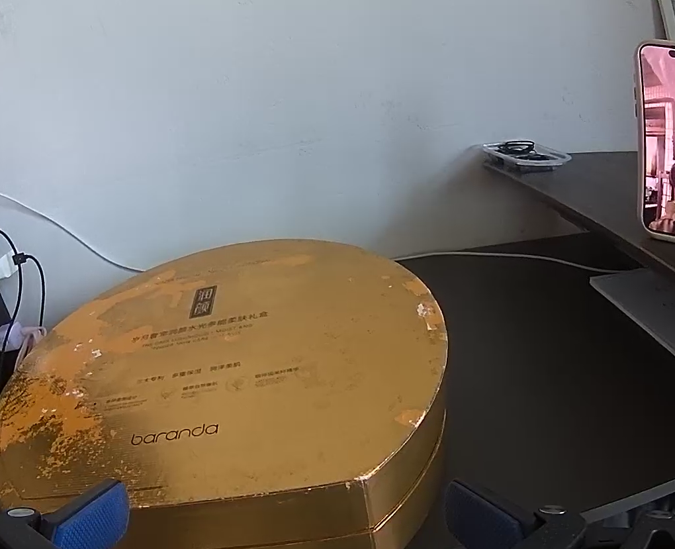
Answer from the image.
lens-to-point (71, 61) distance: 55 cm
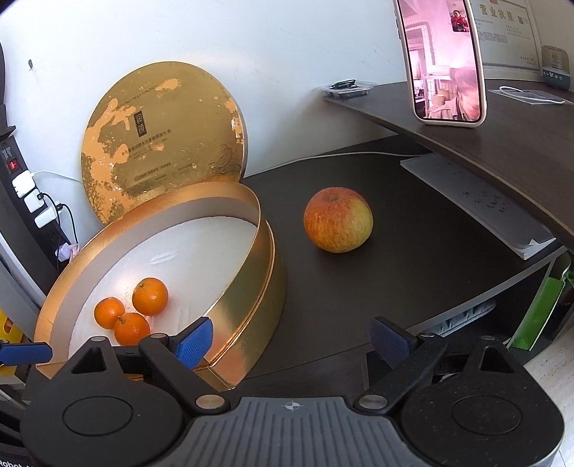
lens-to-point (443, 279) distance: 26 cm
